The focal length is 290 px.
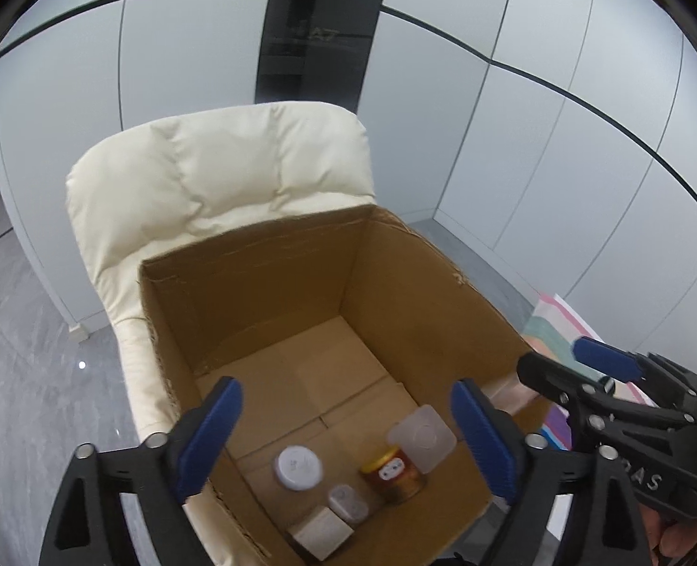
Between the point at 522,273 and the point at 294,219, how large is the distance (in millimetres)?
1402

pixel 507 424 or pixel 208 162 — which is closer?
pixel 507 424

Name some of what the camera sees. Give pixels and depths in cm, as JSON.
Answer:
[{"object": "cream armchair", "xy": [215, 172], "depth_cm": 37.3}, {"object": "white block", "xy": [322, 531], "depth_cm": 21.0}, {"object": "white round compact", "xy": [299, 468], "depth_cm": 27.5}, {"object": "translucent square container", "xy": [421, 437], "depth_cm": 33.2}, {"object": "amber jar", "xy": [393, 473], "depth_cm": 26.9}, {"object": "open cardboard box", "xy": [263, 284], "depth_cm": 32.9}]

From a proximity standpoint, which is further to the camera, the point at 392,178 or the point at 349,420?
the point at 392,178

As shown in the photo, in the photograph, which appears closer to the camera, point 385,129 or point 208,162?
point 208,162

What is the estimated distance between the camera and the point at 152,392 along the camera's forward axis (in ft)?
0.738

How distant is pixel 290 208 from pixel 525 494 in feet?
1.651

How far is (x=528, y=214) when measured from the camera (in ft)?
3.883

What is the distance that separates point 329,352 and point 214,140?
0.367 meters

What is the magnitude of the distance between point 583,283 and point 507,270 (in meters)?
0.445

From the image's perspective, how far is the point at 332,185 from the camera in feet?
1.577

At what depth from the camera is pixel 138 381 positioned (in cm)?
22.8

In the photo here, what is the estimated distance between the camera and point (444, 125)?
1.180m

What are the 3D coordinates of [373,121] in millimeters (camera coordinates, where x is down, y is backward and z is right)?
(-610, -957, 96)

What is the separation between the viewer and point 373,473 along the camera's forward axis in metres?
0.273

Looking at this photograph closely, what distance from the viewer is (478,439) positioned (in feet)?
0.256

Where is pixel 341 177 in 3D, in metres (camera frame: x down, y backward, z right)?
(-0.184, -0.475, -0.012)

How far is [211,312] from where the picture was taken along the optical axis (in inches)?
11.89
